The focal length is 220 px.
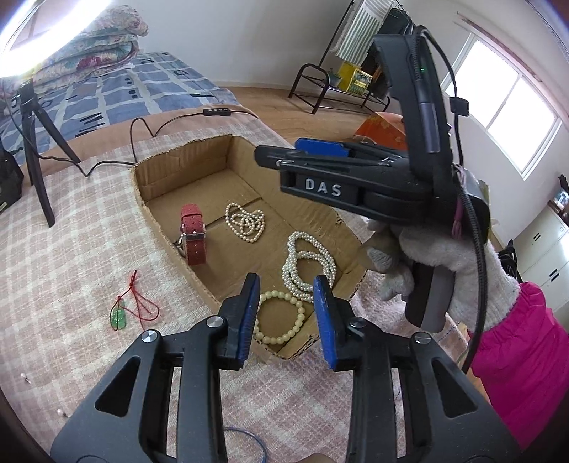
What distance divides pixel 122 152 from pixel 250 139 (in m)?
0.253

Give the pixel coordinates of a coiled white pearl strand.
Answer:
[308,267]

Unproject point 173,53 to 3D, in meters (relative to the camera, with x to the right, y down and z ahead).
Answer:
(-0.728, -1.110, 0.948)

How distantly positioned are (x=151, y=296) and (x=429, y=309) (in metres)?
0.250

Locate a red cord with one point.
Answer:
[133, 308]

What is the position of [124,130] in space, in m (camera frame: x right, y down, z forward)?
(-0.315, -0.184, 0.313)

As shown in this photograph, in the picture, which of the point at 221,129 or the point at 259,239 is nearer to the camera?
the point at 259,239

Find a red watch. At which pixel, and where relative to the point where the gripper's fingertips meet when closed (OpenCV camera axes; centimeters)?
(193, 233), offset (-8.2, -2.7, 5.2)

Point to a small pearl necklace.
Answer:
[245,223]

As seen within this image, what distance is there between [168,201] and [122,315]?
156mm

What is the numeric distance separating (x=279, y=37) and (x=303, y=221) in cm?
182.3

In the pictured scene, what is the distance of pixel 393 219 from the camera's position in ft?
0.303

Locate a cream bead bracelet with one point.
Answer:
(281, 317)

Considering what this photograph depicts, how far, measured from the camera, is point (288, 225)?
303 millimetres

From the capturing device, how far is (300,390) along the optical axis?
0.175 m

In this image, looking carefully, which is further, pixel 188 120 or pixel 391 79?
pixel 188 120

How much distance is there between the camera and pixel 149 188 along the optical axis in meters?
0.236

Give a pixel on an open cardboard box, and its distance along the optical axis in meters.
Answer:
(171, 175), 0.253 meters

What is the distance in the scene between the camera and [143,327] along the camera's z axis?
161mm

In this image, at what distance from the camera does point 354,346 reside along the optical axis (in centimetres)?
6.6

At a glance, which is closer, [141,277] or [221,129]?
[141,277]

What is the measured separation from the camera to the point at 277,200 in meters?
0.302

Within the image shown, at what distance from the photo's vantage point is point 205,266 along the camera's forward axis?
22.4cm
